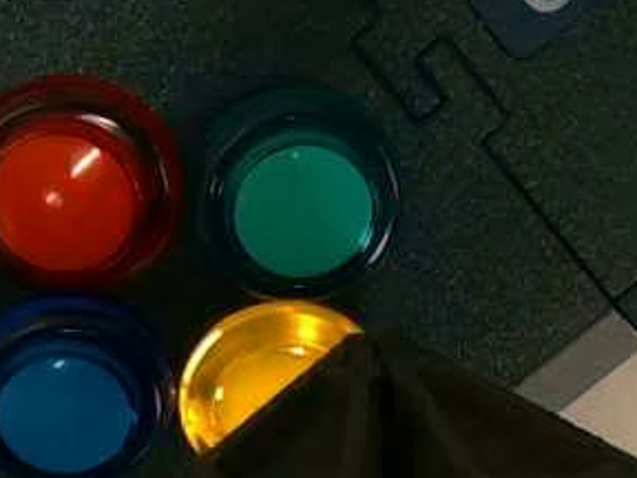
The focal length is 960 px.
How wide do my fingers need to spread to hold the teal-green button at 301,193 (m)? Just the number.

0.020

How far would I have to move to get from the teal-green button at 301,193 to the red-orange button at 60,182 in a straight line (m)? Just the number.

0.033

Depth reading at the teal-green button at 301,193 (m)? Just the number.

0.136

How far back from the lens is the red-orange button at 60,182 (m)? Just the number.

0.132

